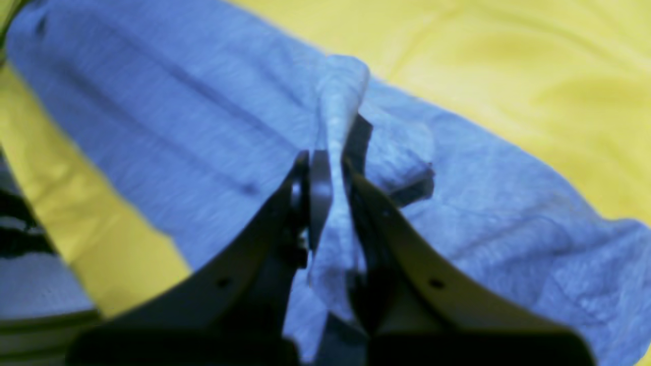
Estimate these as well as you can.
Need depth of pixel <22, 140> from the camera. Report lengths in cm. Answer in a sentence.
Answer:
Pixel <22, 140> sits about 27.3 centimeters away.
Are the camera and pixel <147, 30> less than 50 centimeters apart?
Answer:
Yes.
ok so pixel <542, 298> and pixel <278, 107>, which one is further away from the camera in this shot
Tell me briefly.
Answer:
Farther: pixel <278, 107>
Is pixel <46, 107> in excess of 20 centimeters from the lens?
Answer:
Yes.
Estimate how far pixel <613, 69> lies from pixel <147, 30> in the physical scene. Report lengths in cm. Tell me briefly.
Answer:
Looks like 40.7 centimeters.
